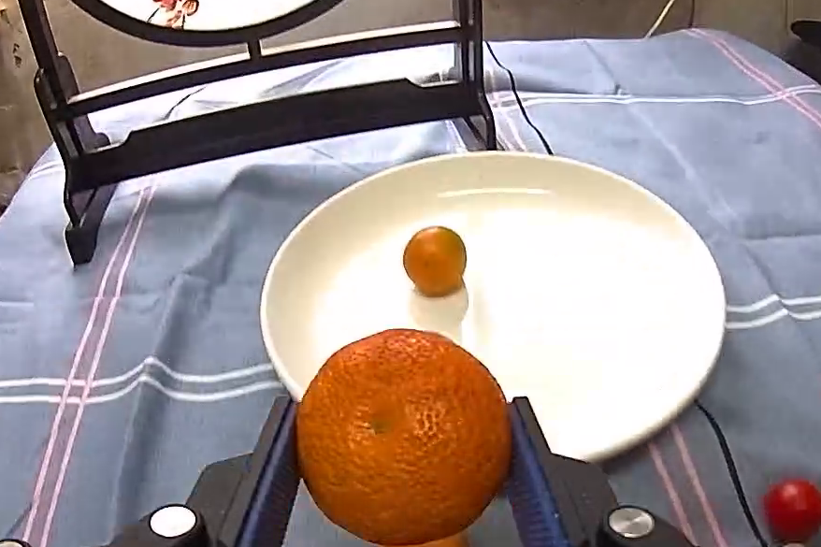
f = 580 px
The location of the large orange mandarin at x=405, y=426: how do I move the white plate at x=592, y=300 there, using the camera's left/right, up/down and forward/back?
left: 11.1 cm, then down: 1.1 cm, then back: 22.2 cm
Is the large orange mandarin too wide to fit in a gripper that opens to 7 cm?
no
